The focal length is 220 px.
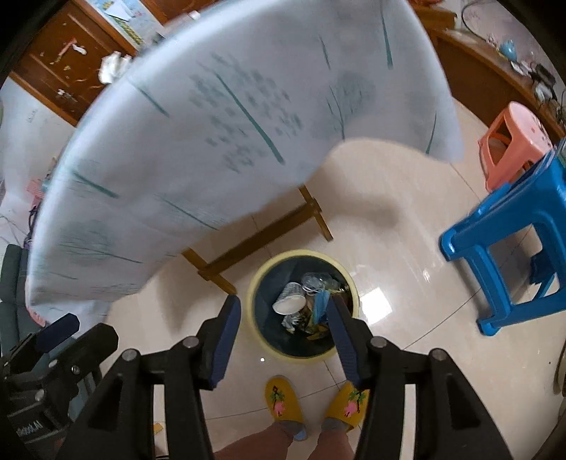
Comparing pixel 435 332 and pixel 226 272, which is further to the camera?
pixel 226 272

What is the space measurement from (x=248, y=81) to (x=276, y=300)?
51.9 centimetres

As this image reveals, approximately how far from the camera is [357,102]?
7.55 inches

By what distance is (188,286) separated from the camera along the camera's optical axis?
83.6 centimetres

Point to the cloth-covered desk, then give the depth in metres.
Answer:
(230, 124), 0.149 metres

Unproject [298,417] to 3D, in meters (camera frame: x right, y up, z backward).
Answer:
(0.045, -0.527, -0.504)

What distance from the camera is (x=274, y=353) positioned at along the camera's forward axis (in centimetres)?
41.1

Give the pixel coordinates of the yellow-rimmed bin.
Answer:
[264,340]

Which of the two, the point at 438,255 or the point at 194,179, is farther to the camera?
the point at 438,255

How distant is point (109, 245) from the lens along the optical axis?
0.613ft

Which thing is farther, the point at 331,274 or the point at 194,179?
the point at 331,274

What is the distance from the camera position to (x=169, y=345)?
2.590ft

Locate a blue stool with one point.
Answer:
[509, 255]

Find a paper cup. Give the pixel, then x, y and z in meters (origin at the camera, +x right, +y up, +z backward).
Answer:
(290, 303), at (0.017, -0.150, -0.536)

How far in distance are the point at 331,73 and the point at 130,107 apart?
6.49 inches

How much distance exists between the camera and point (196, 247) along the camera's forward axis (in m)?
0.872

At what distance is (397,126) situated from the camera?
0.681ft

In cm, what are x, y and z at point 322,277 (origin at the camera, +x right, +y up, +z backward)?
(10.3, -9.1, -57.4)

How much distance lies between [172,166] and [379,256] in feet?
2.043

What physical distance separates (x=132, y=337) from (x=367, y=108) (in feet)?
4.341

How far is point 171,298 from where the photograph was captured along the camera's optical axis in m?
0.852
